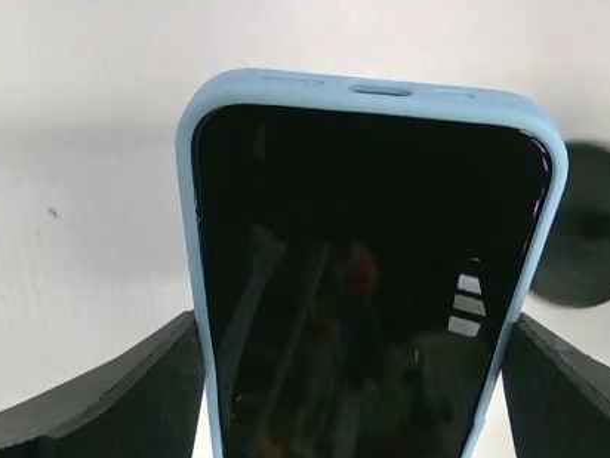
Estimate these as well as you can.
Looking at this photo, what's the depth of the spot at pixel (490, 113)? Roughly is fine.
Approximately 102 mm
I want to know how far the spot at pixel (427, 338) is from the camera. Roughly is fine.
Approximately 131 mm
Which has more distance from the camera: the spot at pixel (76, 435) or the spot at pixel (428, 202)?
The spot at pixel (428, 202)
